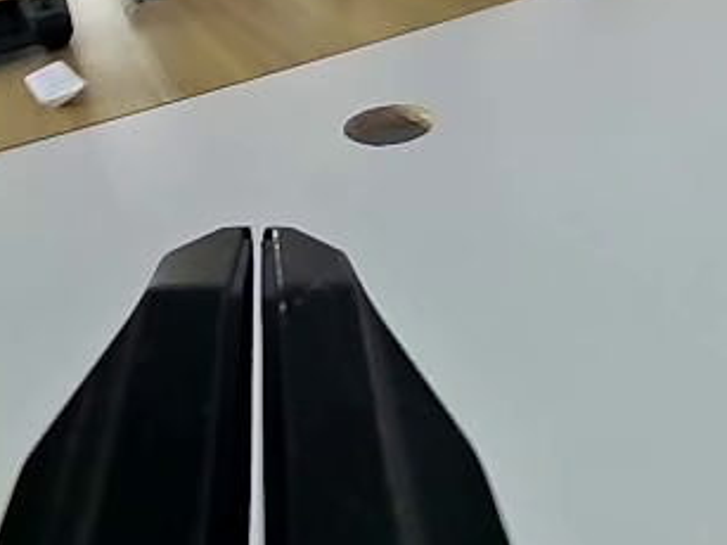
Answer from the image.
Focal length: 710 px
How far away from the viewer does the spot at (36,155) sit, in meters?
The estimated depth of the spot at (36,155) from the camera is 0.451m.
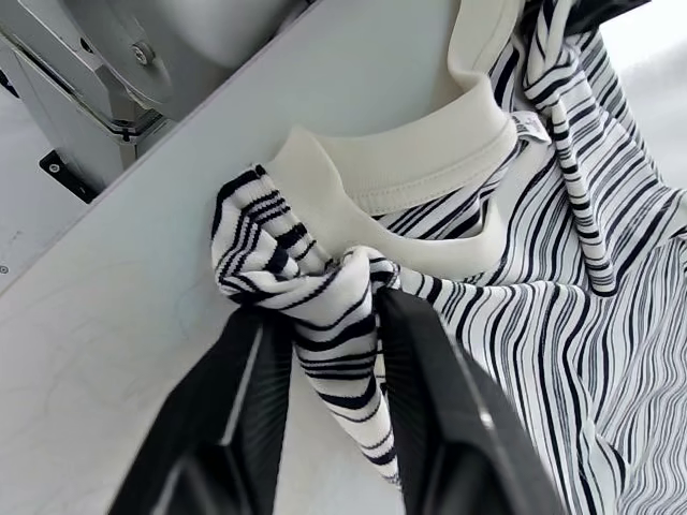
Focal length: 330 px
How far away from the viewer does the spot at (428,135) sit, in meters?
The estimated depth of the spot at (428,135) from the camera is 0.119m.
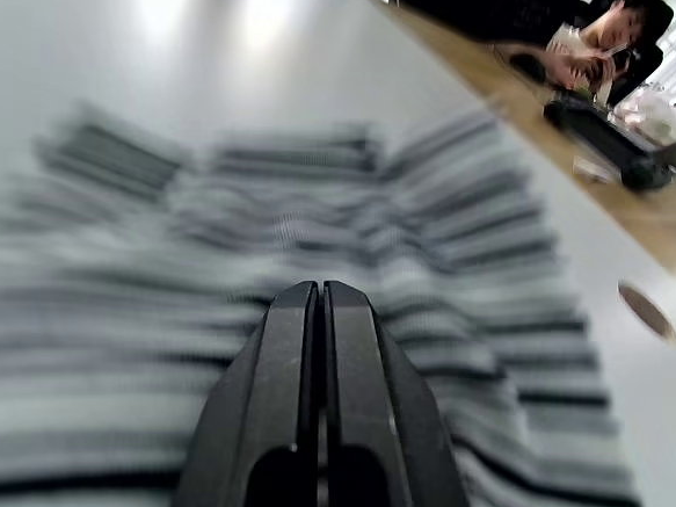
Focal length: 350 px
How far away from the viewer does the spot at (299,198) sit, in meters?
The estimated depth of the spot at (299,198) from the camera is 0.157m.
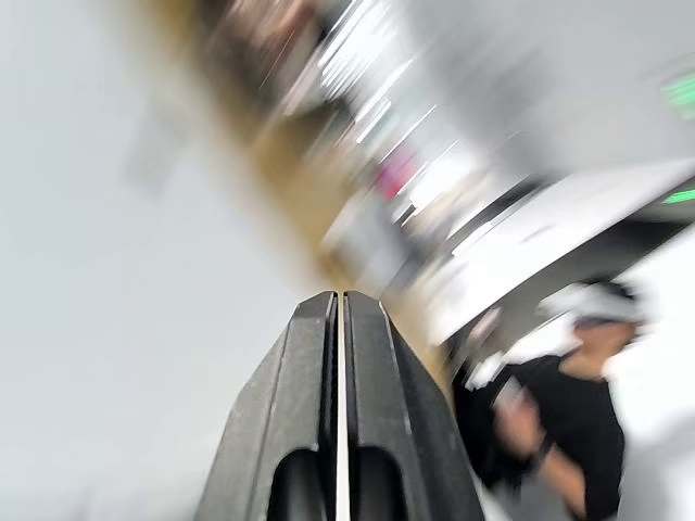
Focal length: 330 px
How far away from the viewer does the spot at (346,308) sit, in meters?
The estimated depth of the spot at (346,308) from the camera is 0.083m.
